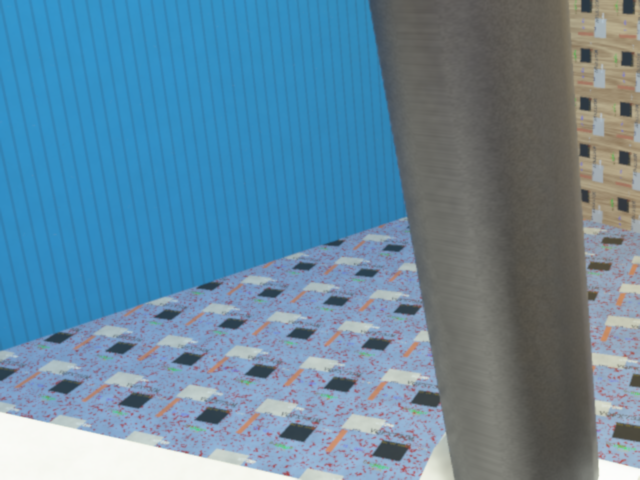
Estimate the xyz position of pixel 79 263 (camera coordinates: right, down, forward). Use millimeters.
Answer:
(-824, 80, 3077)

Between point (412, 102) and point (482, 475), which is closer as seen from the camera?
point (412, 102)

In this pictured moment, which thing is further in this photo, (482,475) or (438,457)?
(438,457)

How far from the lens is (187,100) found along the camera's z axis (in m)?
3.17

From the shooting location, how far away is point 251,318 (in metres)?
3.06

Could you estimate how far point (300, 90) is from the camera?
3.44 metres

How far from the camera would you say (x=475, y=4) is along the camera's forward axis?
0.26 m

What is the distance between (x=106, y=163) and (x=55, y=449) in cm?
244.9

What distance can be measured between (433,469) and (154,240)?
9.468ft

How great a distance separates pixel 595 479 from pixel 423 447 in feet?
6.26

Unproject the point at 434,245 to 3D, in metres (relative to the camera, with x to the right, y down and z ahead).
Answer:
(0.040, 0.002, 0.314)

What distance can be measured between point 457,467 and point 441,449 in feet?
0.13

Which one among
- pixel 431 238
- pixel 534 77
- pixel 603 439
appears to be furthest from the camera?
pixel 603 439

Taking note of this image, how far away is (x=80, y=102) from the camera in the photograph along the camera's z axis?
2.95 metres

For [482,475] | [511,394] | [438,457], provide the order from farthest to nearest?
1. [438,457]
2. [482,475]
3. [511,394]

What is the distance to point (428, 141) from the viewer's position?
291 mm

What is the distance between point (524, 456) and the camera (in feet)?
1.15

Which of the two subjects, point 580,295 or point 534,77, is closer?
point 534,77

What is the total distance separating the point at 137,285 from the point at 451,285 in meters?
2.99

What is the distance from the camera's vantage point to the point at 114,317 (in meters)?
3.17

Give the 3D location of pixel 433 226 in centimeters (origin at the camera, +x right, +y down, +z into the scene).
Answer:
(3.9, -0.5, 30.9)

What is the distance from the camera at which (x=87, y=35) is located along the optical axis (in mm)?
2912

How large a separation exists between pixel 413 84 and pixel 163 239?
9.915ft
